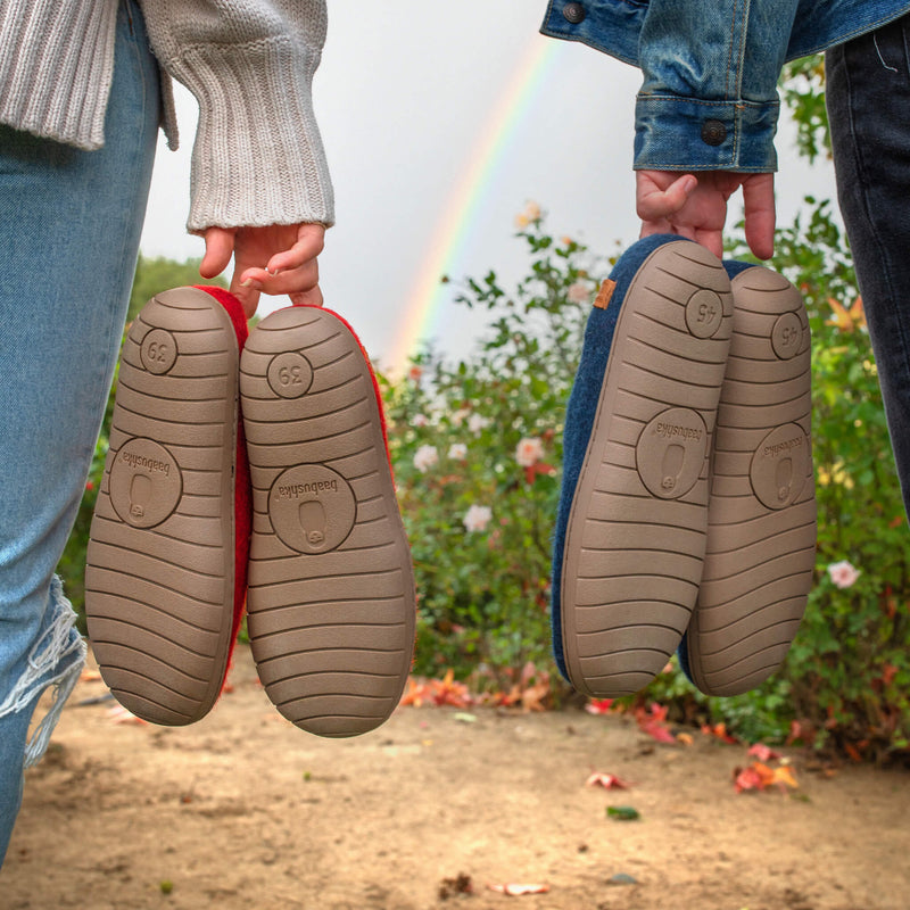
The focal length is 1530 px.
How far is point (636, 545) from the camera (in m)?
0.979
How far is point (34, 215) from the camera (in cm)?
93.2
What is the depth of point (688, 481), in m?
0.991
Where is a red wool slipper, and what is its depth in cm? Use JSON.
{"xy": [174, 512], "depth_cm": 95.4}
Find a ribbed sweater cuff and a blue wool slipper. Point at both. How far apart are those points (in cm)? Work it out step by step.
Ribbed sweater cuff: pixel (256, 137), depth ≈ 98.4 cm
Blue wool slipper: pixel (637, 464), depth ≈ 97.6 cm
Offset in the image plane ≈ 32.2 cm
Depth offset = 98.4 − 97.6 = 0.8 cm
Distance = √(offset in the image plane² + depth offset²) = √(32.2² + 0.8²) = 32.2 cm
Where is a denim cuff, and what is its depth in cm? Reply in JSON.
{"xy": [704, 134], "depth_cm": 102.1}
